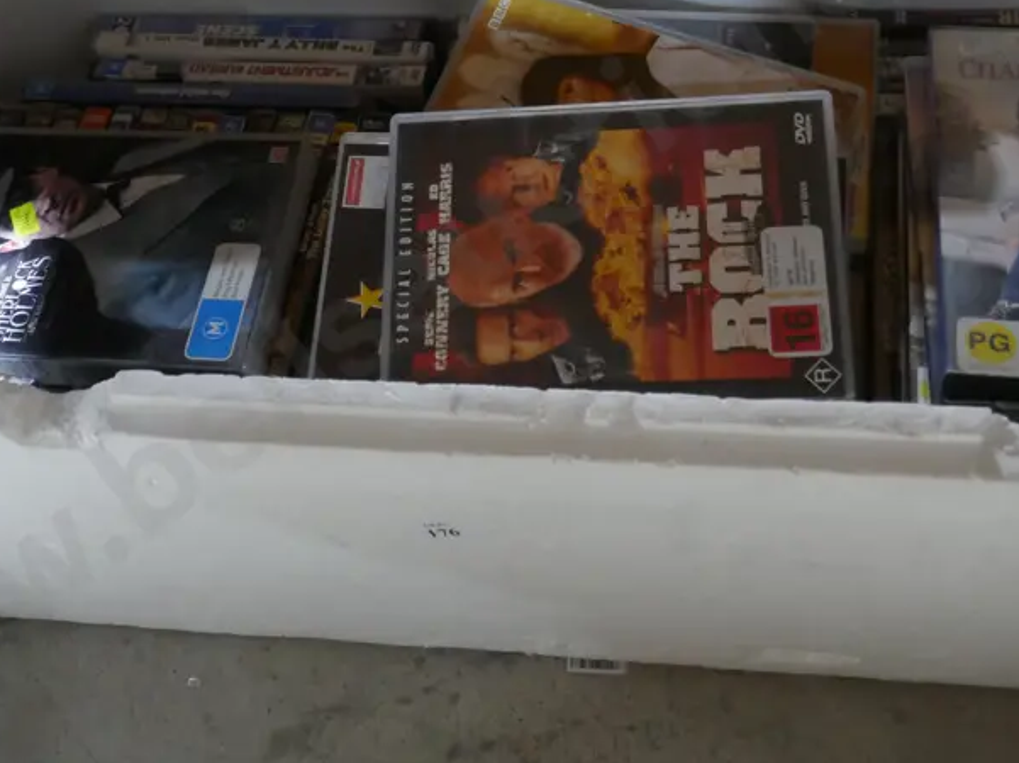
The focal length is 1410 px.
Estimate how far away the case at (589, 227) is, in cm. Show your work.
Edges: (385, 245), (843, 245)
Physical span ~ 19.1 cm
Span in the image = 843 - 385 = 458 px
Depth = focal length * physical span / span in the image = 1410 * 19.1 / 458 = 58.8 cm
